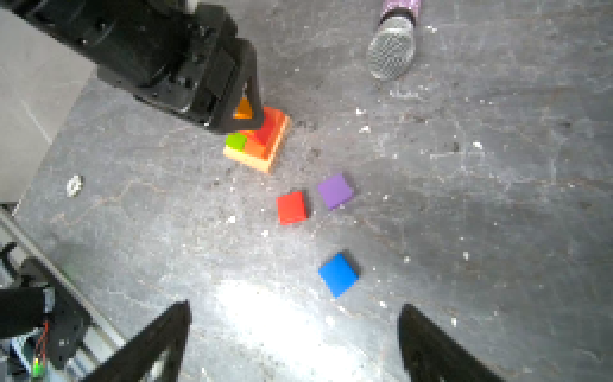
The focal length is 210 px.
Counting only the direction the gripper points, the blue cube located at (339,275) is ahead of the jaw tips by 9.3 cm.
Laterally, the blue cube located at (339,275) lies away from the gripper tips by 4.7 cm right.
